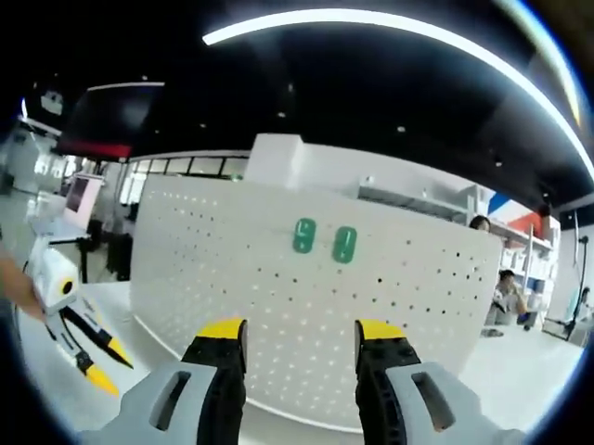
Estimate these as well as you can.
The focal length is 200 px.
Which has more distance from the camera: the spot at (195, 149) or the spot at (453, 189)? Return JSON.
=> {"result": "spot at (195, 149)"}
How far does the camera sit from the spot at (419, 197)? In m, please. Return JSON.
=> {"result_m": 1.97}
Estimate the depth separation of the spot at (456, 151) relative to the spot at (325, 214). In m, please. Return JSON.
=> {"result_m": 1.65}
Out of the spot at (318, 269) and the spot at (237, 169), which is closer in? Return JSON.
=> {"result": "spot at (318, 269)"}
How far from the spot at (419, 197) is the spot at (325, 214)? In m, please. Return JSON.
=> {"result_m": 2.21}
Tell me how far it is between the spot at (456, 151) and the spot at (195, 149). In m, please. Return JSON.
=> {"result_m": 4.80}
